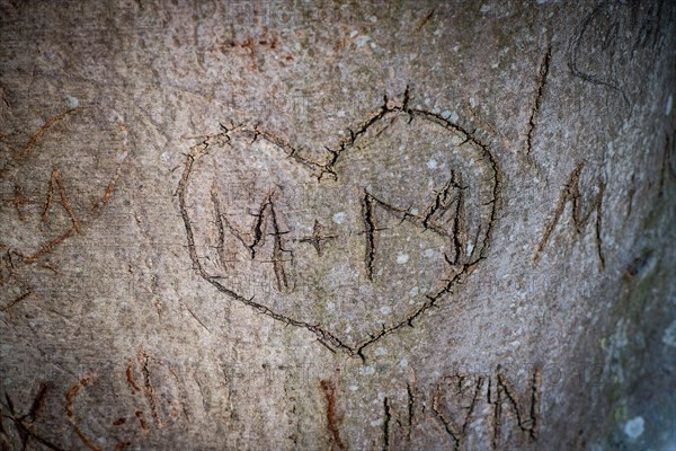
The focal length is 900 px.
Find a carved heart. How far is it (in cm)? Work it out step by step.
Location: (341, 222)
Endpoints: (186, 233), (497, 209)
Size in pixels = sqrt((497 - 186)**2 + (233 - 209)**2) = 312 px
Actual size ~ 19.6 cm
Distance from the camera = focal length * actual size / size in pixels = 900 * 19.6 / 312 = 56.5 cm
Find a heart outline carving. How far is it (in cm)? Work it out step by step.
Location: (331, 173)
Endpoints: (183, 220), (498, 209)
Size in pixels = sqrt((498 - 183)**2 + (220 - 209)**2) = 315 px
Actual size ~ 19.4 cm
Distance from the camera = focal length * actual size / size in pixels = 900 * 19.4 / 315 = 55.4 cm
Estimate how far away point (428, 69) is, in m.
0.54
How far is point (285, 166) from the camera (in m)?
0.55
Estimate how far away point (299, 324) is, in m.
0.59
